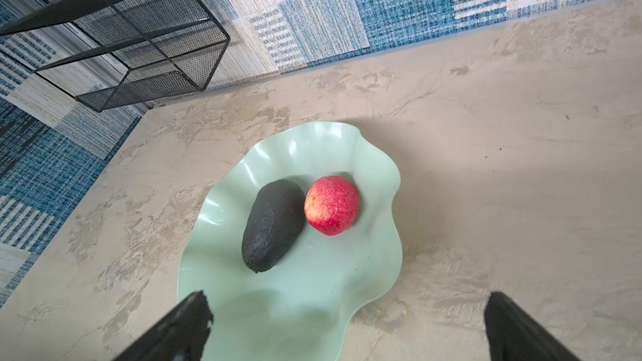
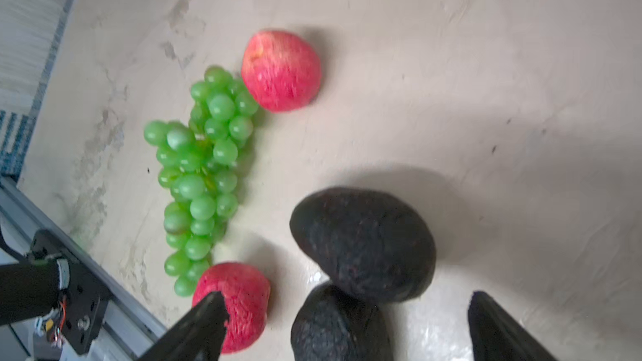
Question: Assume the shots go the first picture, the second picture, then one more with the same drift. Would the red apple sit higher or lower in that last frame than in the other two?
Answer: higher

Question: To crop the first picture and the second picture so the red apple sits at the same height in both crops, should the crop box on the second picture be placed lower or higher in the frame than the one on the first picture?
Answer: higher

